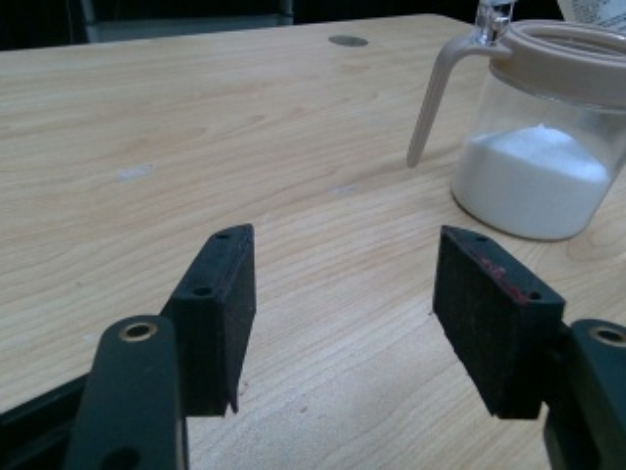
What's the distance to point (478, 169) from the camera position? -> Around 230 mm
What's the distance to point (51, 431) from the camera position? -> Around 61 mm
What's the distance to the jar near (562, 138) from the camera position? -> Around 198 mm
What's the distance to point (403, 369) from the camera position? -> Around 162 mm
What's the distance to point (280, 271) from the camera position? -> Around 198 mm
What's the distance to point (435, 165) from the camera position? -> Around 290 mm
